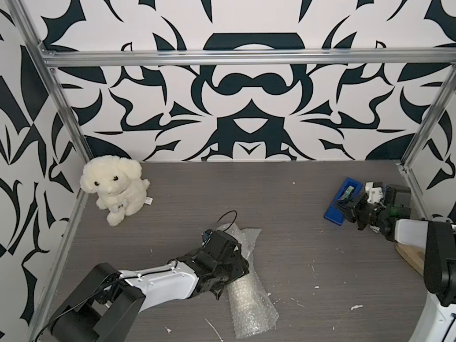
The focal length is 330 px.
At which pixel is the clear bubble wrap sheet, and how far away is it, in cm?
(253, 313), 82.9 cm
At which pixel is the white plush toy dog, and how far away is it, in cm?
(117, 184), 94.6 cm
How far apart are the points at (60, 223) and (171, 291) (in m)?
0.679
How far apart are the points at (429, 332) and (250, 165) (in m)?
0.801
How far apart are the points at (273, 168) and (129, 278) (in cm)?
83.7
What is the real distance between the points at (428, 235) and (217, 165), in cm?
80.3
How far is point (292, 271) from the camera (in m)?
0.953
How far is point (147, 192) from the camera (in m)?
1.112
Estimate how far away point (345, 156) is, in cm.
126.4
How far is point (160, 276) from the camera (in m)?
0.581
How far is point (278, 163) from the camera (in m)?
1.236
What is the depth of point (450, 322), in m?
0.576
